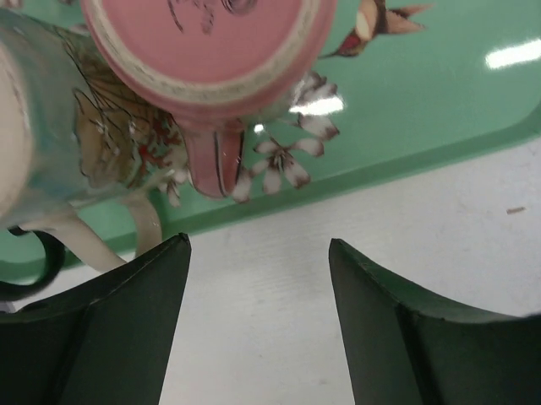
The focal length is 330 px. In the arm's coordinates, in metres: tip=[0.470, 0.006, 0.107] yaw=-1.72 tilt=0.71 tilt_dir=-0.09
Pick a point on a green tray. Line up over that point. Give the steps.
Green tray: at (445, 93)
Spot straight below the gripper: (269, 209)
Gap right in the picture ≈ 0.115 m
Gap up in the picture ≈ 0.079 m
Picture right, in the arm's axes = (cos(yaw), sin(yaw)) = (cos(-1.72), sin(-1.72)) = (-0.149, -0.989)
Picture up, in the arm's axes = (-sin(yaw), cos(yaw)) = (0.989, -0.149)
Move = gap right · picture right + gap up · picture up = 0.115 · (-0.149, -0.989) + 0.079 · (0.989, -0.149) = (0.061, -0.126) m
New position = tip + move = (0.470, 0.006) + (0.061, -0.126) = (0.531, -0.120) m
Distance to move = √(0.061² + (-0.126)²) = 0.140 m
Lined up before moving (within 0.02 m)? 0.140 ≥ 0.02, so no
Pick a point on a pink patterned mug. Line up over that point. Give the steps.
Pink patterned mug: at (224, 63)
Spot straight below the gripper: (269, 209)
Gap right in the picture ≈ -0.007 m
Gap up in the picture ≈ 0.070 m
Picture right, in the arm's axes = (cos(yaw), sin(yaw)) = (cos(-1.72), sin(-1.72)) = (-0.149, -0.989)
Picture up, in the arm's axes = (-sin(yaw), cos(yaw)) = (0.989, -0.149)
Move = gap right · picture right + gap up · picture up = -0.007 · (-0.149, -0.989) + 0.070 · (0.989, -0.149) = (0.070, -0.004) m
New position = tip + move = (0.470, 0.006) + (0.070, -0.004) = (0.540, 0.002) m
Distance to move = √(0.070² + (-0.004)²) = 0.070 m
Lined up before moving (within 0.02 m)? 0.070 ≥ 0.02, so no
